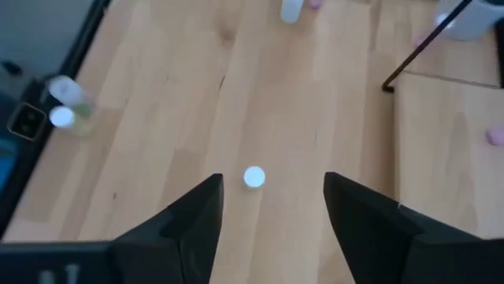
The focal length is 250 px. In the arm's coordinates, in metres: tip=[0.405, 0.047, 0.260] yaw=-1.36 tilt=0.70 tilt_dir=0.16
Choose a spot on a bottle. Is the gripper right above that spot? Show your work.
Bottle: pixel (253, 177)
Where the gripper would land: (249, 213)
Offset right in the image ≈ 0.003 m
Offset up in the image ≈ 0.040 m
Image right, in the arm's axes = (cos(yaw), sin(yaw)) = (cos(-1.36), sin(-1.36)) = (0.209, -0.978)
Image up, in the arm's axes = (-sin(yaw), cos(yaw)) = (0.978, 0.209)
Move = offset right × image right + offset up × image up = 0.003 × (0.209, -0.978) + 0.040 × (0.978, 0.209) = (0.040, 0.005) m
New position = tip + move = (0.405, 0.047) + (0.040, 0.005) = (0.445, 0.052) m
Length of the move = √(0.040² + 0.005²) = 0.040 m
Lined up (within 0.02 m)? 0.040 ≥ 0.02, so no
